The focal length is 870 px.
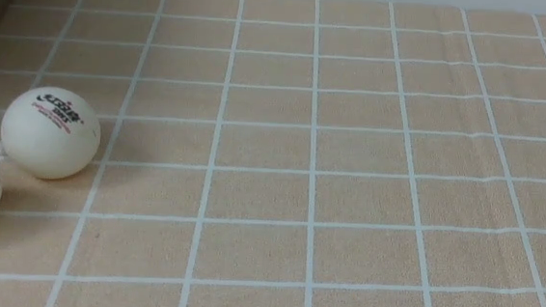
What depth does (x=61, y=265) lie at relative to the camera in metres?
0.363

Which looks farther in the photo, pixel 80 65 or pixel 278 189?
pixel 80 65

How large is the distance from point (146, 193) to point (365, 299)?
116 mm

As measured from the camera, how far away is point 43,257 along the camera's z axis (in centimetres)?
36.6

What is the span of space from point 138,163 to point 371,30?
0.637 feet

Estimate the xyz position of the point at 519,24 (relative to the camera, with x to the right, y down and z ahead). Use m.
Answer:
(0.161, -0.085, 0.561)

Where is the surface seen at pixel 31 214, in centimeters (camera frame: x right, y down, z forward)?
(-10.1, 2.6, 39.0)

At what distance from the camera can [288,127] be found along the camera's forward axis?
45.1 centimetres

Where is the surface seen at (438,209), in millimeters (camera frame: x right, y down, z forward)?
(76, 26, 395)

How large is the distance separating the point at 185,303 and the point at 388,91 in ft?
0.637

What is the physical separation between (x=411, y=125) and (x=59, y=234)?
0.603 feet

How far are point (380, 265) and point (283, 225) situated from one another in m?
0.048

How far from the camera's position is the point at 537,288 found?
13.82 inches

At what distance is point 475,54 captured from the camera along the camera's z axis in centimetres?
52.5

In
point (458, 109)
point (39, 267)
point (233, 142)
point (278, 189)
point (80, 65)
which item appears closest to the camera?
point (39, 267)

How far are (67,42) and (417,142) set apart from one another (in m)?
0.211

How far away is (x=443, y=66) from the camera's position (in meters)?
0.510

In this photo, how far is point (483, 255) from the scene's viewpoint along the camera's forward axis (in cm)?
36.9

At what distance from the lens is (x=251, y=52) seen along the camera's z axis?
518mm

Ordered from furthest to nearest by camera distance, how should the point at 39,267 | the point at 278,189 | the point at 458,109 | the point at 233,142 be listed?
the point at 458,109 → the point at 233,142 → the point at 278,189 → the point at 39,267

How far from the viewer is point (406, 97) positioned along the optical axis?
0.479 metres

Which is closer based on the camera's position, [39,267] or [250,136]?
[39,267]

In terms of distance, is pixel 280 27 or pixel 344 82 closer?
pixel 344 82
